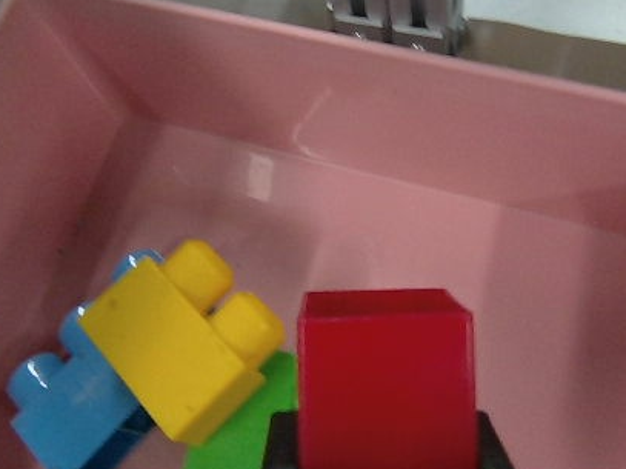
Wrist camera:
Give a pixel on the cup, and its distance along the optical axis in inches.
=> I can't see the cup here.
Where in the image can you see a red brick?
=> <383, 403>
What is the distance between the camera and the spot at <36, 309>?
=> 14.2 in.
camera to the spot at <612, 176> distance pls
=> 11.2 in.
